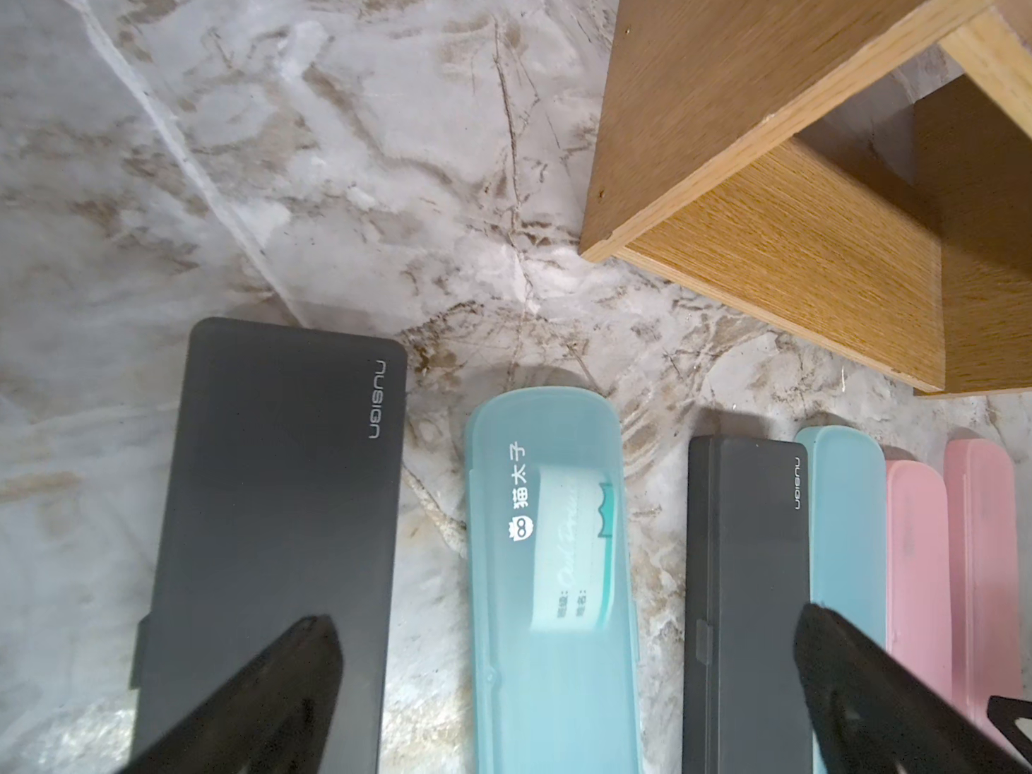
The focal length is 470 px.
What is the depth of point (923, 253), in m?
0.369
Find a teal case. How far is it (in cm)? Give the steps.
Position in the image: (555, 622)
Opposite edges: (471, 584), (629, 579)
Apparent span = √((629 − 471)² + (584 − 579)²) = 158 px
True span ≈ 7.3 cm
Distance = focal length × true span / apparent span = 470 × 7.3 / 158 = 21.7 cm
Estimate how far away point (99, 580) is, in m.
0.154
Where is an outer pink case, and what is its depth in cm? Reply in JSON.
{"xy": [979, 469], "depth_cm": 40.7}
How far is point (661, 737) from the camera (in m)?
0.240
